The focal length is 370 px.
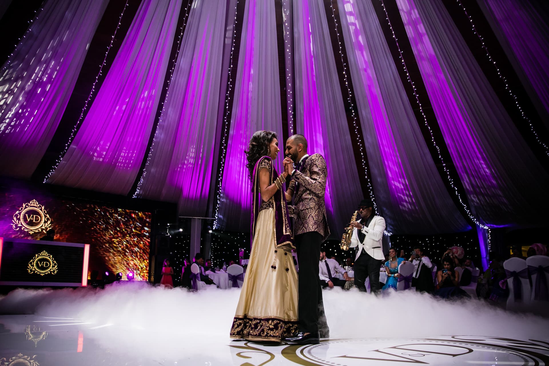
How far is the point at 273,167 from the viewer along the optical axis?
233 cm

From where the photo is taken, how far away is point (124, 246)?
10102 mm

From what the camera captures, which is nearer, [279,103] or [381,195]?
[279,103]

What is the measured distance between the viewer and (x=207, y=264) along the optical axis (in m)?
9.74

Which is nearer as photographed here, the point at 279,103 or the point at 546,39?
the point at 546,39

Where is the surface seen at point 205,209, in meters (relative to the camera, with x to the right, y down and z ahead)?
(-1.85, 0.70, 9.97)

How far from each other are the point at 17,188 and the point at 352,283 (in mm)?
7459

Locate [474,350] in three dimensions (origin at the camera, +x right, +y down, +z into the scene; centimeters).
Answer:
(94, 79, 174)

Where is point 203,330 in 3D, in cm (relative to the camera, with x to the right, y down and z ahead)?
(-49, 101, 255)

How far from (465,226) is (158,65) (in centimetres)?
880

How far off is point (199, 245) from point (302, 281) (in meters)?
8.92

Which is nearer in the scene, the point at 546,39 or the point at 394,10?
the point at 546,39

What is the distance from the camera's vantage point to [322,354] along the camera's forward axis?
5.48ft

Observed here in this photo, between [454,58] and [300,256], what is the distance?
4.15 metres

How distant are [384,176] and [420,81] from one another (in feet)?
8.16

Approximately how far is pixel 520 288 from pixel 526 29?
112 inches

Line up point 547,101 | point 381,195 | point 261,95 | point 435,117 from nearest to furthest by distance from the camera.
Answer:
point 547,101
point 261,95
point 435,117
point 381,195

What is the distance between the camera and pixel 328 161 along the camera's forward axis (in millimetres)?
7809

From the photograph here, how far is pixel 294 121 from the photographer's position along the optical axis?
7.59m

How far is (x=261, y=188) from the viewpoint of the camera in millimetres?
2285

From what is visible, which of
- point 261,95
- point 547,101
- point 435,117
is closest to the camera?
point 547,101

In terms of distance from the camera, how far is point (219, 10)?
4.82m

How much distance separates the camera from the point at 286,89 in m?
6.71
